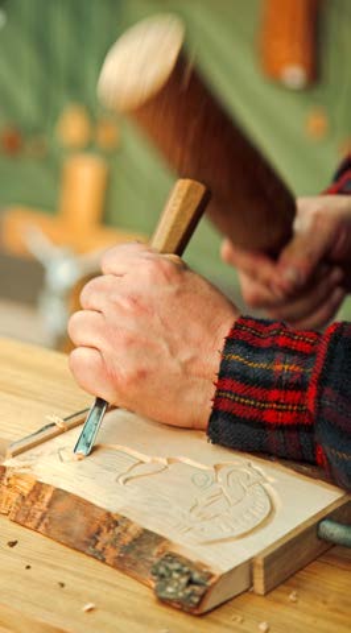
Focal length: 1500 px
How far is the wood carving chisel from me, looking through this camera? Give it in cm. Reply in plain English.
Estimated at 105.1 centimeters.
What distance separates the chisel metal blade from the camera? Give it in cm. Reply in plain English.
I'd estimate 96.9 centimeters.
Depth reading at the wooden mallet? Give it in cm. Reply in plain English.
It's 99.8 centimeters away.
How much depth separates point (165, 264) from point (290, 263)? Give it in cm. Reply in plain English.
About 21.7 centimeters further away.
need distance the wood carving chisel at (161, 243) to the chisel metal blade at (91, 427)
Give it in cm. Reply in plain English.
15.5 centimeters
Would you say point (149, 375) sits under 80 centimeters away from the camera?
no
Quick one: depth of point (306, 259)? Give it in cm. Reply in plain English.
124.0 centimeters or so.
